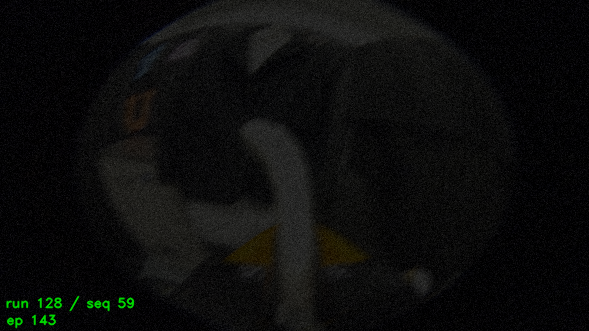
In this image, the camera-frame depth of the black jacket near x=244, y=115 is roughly 31 centimeters.
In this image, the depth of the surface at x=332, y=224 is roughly 111 centimeters.
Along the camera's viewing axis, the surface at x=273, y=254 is 8 centimeters out.
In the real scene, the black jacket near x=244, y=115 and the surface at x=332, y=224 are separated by 112 centimeters, point to point.
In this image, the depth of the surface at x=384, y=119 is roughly 59 centimeters.
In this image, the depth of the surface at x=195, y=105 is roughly 25 centimeters.
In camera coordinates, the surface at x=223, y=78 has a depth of 25 centimeters.
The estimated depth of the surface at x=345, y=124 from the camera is 91 centimeters.
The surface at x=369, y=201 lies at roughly 80 centimeters from the camera.
